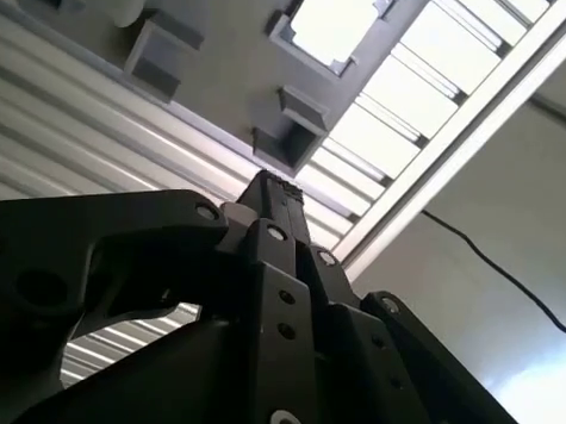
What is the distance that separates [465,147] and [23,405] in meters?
0.349

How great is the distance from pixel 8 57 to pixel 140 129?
0.315ft

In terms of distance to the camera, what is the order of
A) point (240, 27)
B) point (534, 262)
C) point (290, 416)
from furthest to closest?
point (534, 262), point (240, 27), point (290, 416)

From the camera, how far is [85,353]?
0.446 m

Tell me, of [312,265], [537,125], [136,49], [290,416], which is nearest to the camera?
[290,416]

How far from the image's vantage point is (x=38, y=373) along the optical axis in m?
0.067

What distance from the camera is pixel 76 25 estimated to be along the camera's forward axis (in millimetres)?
291

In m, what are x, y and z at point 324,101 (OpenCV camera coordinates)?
(0.028, -0.076, 0.327)

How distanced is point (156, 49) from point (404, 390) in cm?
27.9

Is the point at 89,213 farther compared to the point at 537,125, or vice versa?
the point at 537,125

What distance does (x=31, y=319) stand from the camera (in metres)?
0.062

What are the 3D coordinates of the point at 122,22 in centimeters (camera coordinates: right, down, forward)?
(-5.8, -6.9, 16.7)

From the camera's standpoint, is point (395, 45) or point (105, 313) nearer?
point (105, 313)

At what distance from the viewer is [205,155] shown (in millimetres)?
350

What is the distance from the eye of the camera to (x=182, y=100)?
32.1 centimetres

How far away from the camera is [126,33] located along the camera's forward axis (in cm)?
29.7

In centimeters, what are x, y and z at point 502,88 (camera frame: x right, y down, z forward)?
(15.6, -8.8, 34.3)

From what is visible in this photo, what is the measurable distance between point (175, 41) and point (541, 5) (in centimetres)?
23.5

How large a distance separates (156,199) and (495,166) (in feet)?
1.681

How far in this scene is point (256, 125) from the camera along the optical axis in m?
0.333

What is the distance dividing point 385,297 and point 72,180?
0.995 ft

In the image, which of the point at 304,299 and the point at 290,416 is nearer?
the point at 290,416

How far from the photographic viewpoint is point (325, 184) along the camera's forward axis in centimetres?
37.0
